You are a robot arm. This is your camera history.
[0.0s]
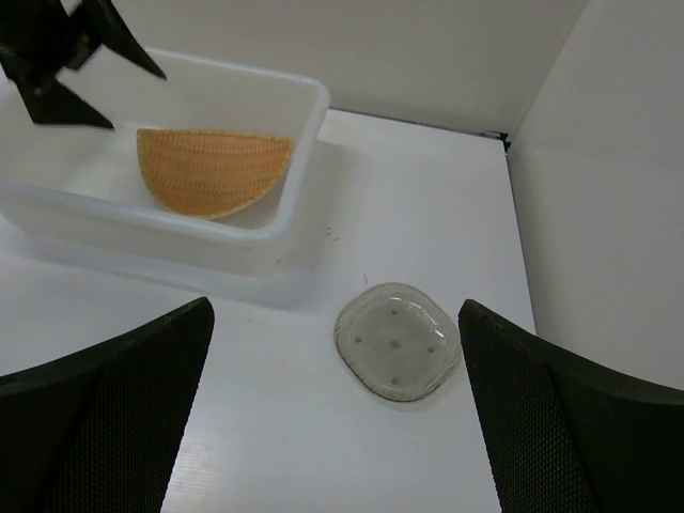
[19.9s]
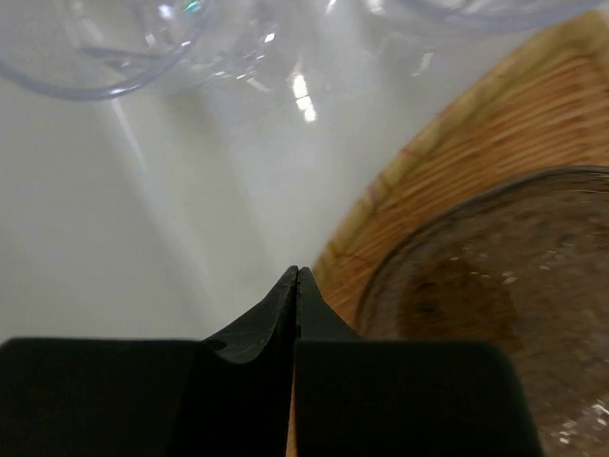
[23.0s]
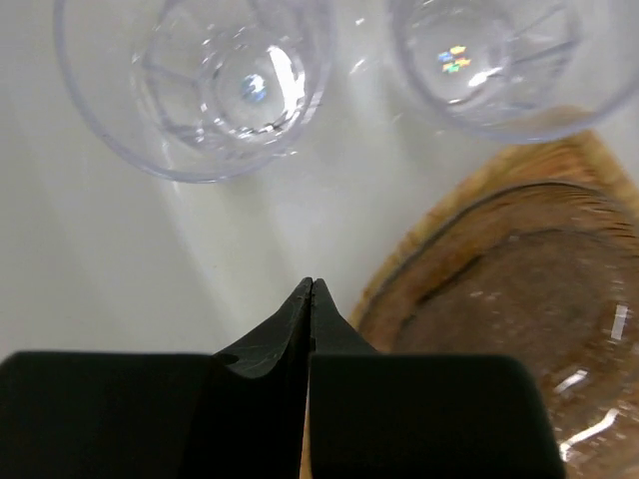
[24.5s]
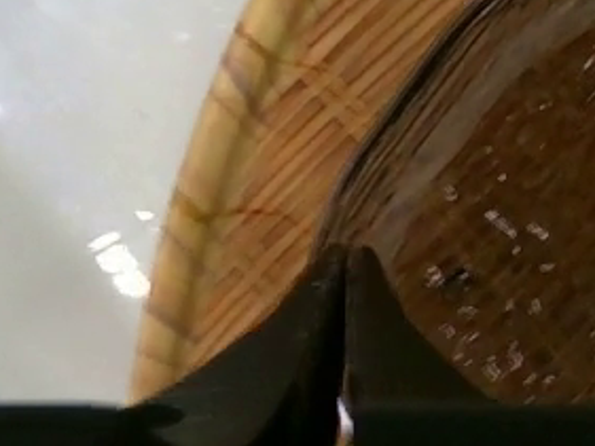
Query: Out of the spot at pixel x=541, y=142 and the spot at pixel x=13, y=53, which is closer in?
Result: The spot at pixel x=541, y=142
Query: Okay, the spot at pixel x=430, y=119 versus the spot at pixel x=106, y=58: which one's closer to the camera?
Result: The spot at pixel x=430, y=119
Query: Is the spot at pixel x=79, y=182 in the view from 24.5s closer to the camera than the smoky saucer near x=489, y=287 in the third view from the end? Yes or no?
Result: No
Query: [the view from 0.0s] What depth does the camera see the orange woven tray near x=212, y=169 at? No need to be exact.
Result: 611 mm
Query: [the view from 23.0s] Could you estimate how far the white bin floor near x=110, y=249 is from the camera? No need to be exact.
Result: 224 mm
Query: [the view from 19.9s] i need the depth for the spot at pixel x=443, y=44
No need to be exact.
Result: 163 mm
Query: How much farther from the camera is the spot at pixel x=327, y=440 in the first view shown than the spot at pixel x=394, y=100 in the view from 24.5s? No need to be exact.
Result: 275 mm
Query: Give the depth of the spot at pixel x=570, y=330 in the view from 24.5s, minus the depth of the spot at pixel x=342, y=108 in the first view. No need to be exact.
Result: -642 mm
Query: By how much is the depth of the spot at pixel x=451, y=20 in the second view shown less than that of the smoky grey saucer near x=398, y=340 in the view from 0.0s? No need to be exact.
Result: 354 mm
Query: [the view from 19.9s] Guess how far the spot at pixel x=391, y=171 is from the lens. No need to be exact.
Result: 142 mm
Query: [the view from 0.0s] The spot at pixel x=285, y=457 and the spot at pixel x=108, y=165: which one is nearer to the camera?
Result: The spot at pixel x=285, y=457
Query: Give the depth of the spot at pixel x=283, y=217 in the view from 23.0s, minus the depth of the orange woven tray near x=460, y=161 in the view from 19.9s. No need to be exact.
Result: 73 mm
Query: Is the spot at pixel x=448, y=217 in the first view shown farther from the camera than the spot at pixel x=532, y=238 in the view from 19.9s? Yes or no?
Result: Yes
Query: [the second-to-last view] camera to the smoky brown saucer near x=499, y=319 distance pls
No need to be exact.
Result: 204 mm
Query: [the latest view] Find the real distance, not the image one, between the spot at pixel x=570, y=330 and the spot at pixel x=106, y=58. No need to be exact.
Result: 121 mm
